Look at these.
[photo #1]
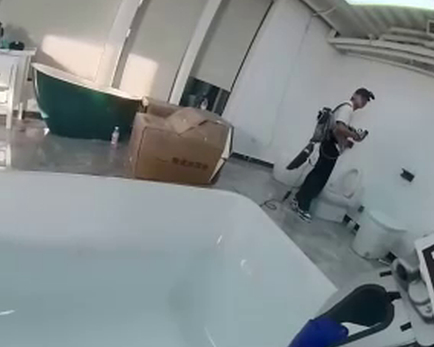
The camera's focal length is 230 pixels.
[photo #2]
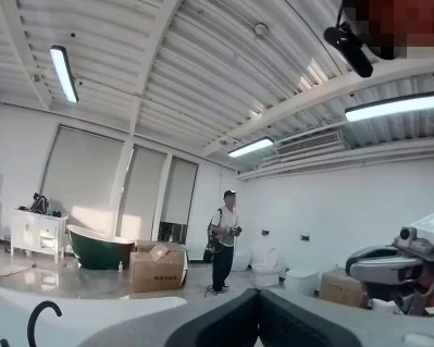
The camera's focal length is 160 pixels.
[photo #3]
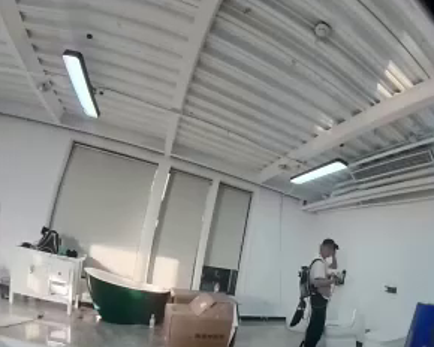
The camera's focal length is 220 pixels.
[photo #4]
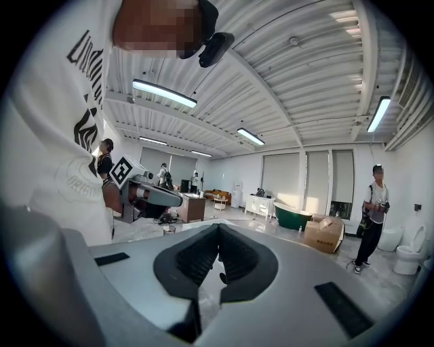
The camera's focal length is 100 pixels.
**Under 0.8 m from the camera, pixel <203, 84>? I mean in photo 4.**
No

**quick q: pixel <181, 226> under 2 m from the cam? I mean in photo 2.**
No

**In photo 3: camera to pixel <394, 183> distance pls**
About 2.68 m

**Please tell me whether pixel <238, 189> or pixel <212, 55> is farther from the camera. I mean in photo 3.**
Pixel <238, 189>

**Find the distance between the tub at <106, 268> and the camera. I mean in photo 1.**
About 0.79 m

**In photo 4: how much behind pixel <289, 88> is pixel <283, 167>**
About 2.48 m

